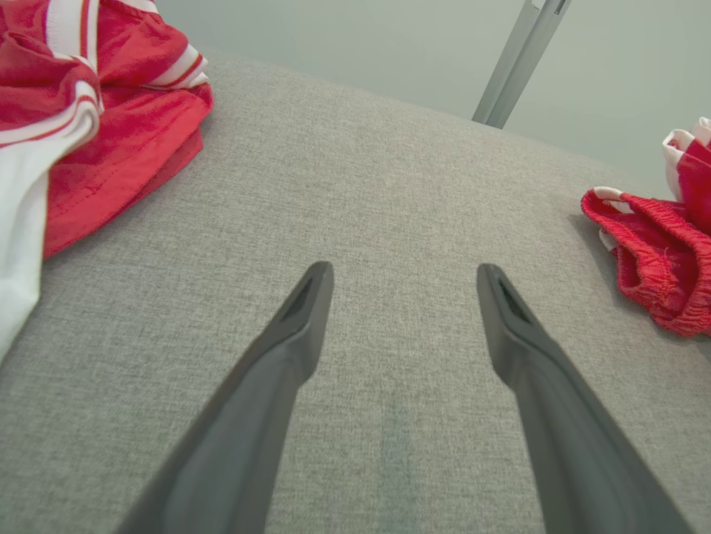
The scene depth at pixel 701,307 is 18.8 centimeters.
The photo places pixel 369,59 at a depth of 61.9 centimeters.
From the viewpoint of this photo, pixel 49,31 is 19.3 centimeters away.
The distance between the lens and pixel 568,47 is 58.5 centimeters.
